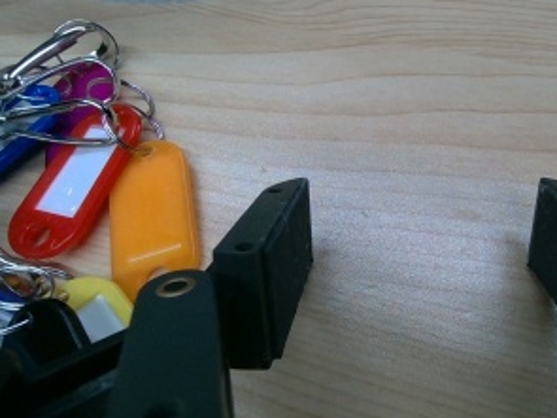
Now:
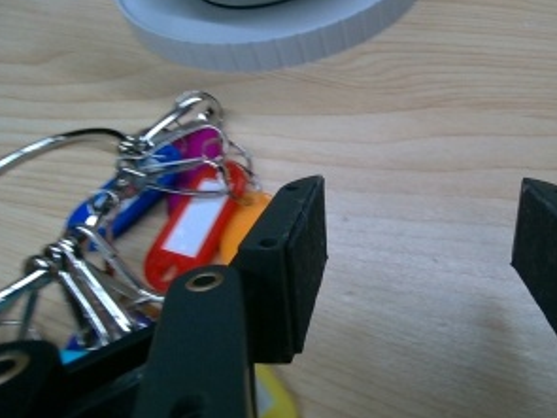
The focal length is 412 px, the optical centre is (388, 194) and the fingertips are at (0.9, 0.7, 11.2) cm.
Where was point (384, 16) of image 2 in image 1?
out of view
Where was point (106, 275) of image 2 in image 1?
out of view
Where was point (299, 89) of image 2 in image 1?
[215, 24]
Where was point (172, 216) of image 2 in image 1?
[50, 170]
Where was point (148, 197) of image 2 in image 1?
[17, 147]
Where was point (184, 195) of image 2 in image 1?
[66, 144]
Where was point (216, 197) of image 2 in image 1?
[104, 146]
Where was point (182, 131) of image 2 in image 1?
[61, 68]
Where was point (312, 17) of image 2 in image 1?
out of view
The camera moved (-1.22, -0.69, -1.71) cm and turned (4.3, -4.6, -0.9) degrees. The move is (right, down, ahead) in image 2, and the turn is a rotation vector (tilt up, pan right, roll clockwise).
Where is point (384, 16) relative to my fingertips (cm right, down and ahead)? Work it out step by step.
Match in image 1: out of view, so can't triangulate
Depth ≈ 19.2 cm
Right of the camera = (x - centre x) * depth / focal length = (384 - 388) * 19.2 / 412 = -0.2 cm
Down from the camera = (y - centre y) * depth / focal length = (16 - 194) * 19.2 / 412 = -8.3 cm
Offset = (right, down, depth) - fingertips = (-0.2, -8.3, 19.2) - (0.9, 0.7, 11.2) = (-1.1, -9.0, 8.0) cm
Between the fingers? no
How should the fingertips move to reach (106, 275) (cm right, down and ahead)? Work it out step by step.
Match in image 1: out of view, so can't triangulate
Depth ≈ 11.9 cm
Right of the camera = (x - centre x) * depth / focal length = (106 - 388) * 11.9 / 412 = -8.1 cm
Down from the camera = (y - centre y) * depth / focal length = (275 - 194) * 11.9 / 412 = 2.3 cm
Offset = (right, down, depth) - fingertips = (-8.1, 2.3, 11.9) - (0.9, 0.7, 11.2) = (-9.0, 1.6, 0.7) cm
Between the fingers? no
